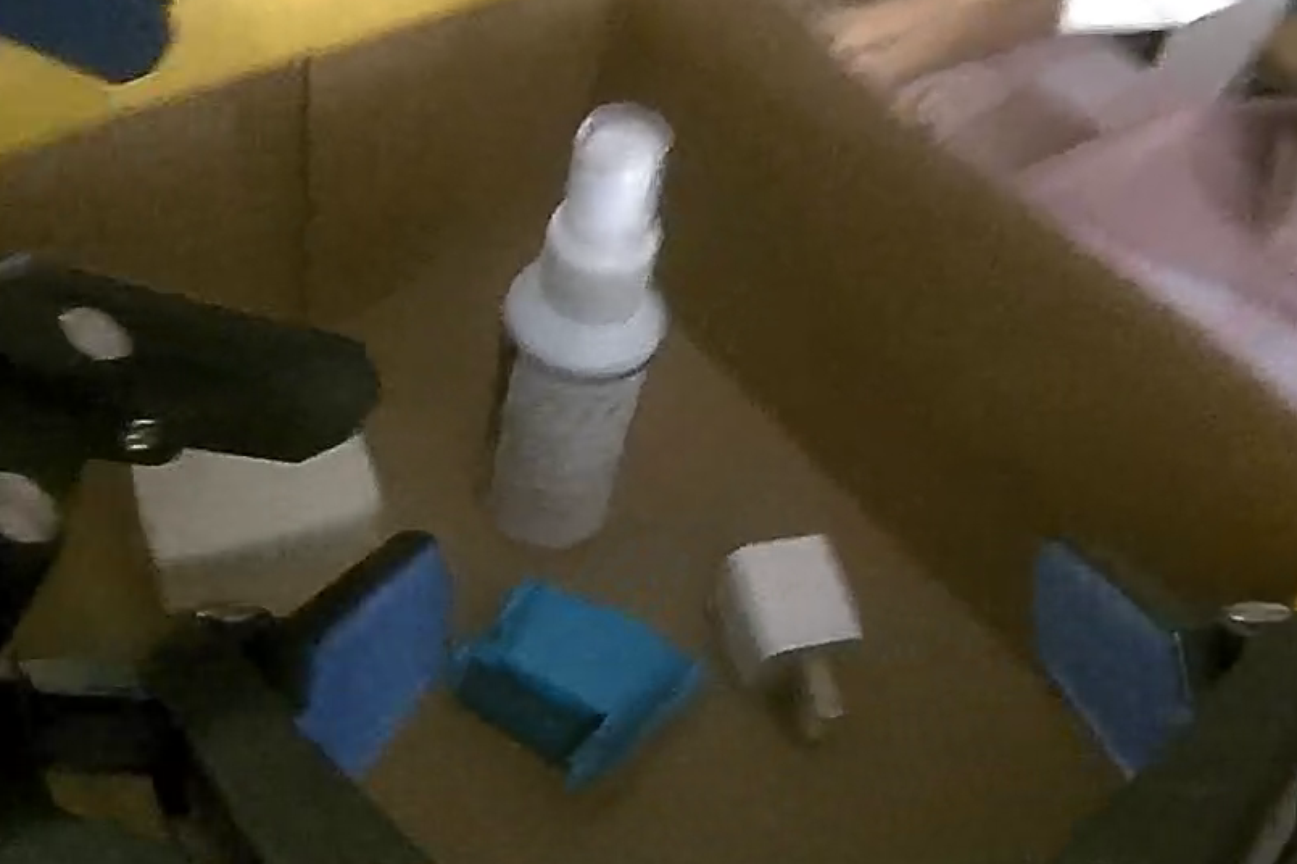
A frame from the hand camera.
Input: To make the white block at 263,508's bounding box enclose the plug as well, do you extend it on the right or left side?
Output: Right.
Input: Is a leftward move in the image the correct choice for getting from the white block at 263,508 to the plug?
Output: No.
